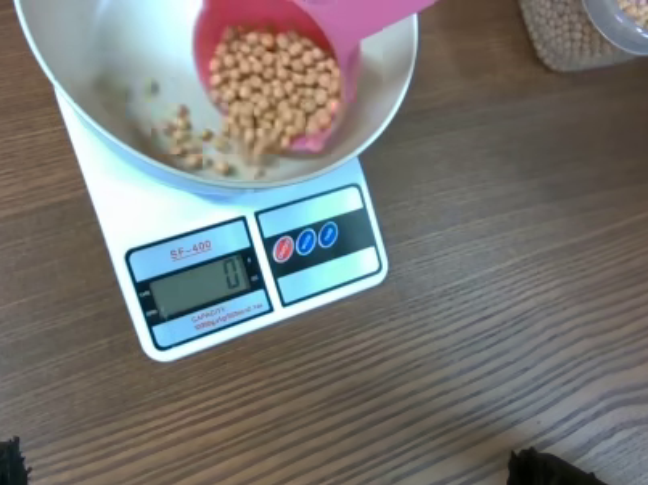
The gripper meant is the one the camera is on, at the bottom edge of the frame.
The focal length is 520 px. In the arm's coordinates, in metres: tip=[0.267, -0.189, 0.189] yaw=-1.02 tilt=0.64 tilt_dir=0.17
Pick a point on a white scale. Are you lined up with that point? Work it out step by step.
White scale: at (227, 262)
Where the gripper would land if it went straight down: (182, 397)
Error right in the picture ≈ 0.021 m
Error up in the picture ≈ 0.074 m
Picture right, in the arm's axes = (cos(yaw), sin(yaw)) = (cos(-1.02), sin(-1.02)) = (0.523, -0.852)
Picture up, in the arm's axes = (-sin(yaw), cos(yaw)) = (0.852, 0.523)
Move = error right * picture right + error up * picture up = 0.021 * (0.523, -0.852) + 0.074 * (0.852, 0.523) = (0.074, 0.021) m
New position = tip + move = (0.267, -0.189) + (0.074, 0.021) = (0.341, -0.168) m
Distance to move = sqrt(0.074^2 + 0.021^2) = 0.077 m
Lined up (within 0.02 m)? 0.077 >= 0.02, so no
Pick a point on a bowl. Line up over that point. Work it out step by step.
Bowl: at (113, 45)
Where the gripper would land if it went straight down: (182, 397)
Error right in the picture ≈ -0.043 m
Error up in the picture ≈ 0.174 m
Picture right, in the arm's axes = (cos(yaw), sin(yaw)) = (cos(-1.02), sin(-1.02)) = (0.523, -0.852)
Picture up, in the arm's axes = (-sin(yaw), cos(yaw)) = (0.852, 0.523)
Move = error right * picture right + error up * picture up = -0.043 * (0.523, -0.852) + 0.174 * (0.852, 0.523) = (0.126, 0.128) m
New position = tip + move = (0.267, -0.189) + (0.126, 0.128) = (0.393, -0.061) m
Distance to move = sqrt(0.126^2 + 0.128^2) = 0.180 m
Lined up before the move (within 0.02 m)? 0.180 >= 0.02, so no
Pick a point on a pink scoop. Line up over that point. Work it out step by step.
Pink scoop: at (335, 23)
Where the gripper would land if it went straight down: (182, 397)
Error right in the picture ≈ 0.064 m
Error up in the picture ≈ 0.191 m
Picture right, in the arm's axes = (cos(yaw), sin(yaw)) = (cos(-1.02), sin(-1.02)) = (0.523, -0.852)
Picture up, in the arm's axes = (-sin(yaw), cos(yaw)) = (0.852, 0.523)
Move = error right * picture right + error up * picture up = 0.064 * (0.523, -0.852) + 0.191 * (0.852, 0.523) = (0.196, 0.045) m
New position = tip + move = (0.267, -0.189) + (0.196, 0.045) = (0.463, -0.144) m
Distance to move = sqrt(0.196^2 + 0.045^2) = 0.201 m
Lined up before the move (within 0.02 m)? 0.201 >= 0.02, so no
